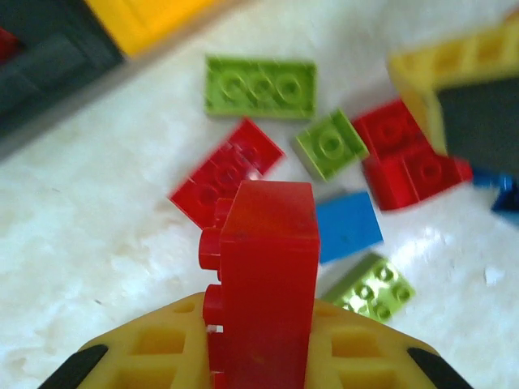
> If the photo were cut along a vertical line running between the lime brick at pixel (263, 88) and the blue brick at pixel (346, 219), which piece would hold the blue brick at pixel (346, 219), the right or left one?
Right
> Which direction, left or right from the camera's perspective, does the lime brick at pixel (263, 88) travel if someone pushes it directly toward the blue brick at pixel (346, 219)?
Right
> Scanning the photo from top to bottom, which of the blue brick at pixel (346, 219) or the red lego at pixel (244, 157) would you reach last?
The blue brick
